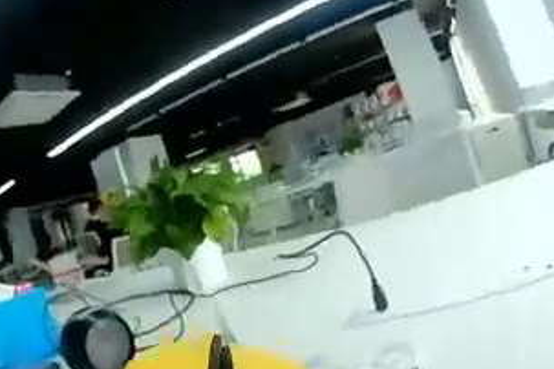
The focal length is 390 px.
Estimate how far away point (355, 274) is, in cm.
63.3
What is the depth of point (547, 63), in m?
2.093
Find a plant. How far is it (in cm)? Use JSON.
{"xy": [187, 205], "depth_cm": 85.7}
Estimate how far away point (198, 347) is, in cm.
9.9
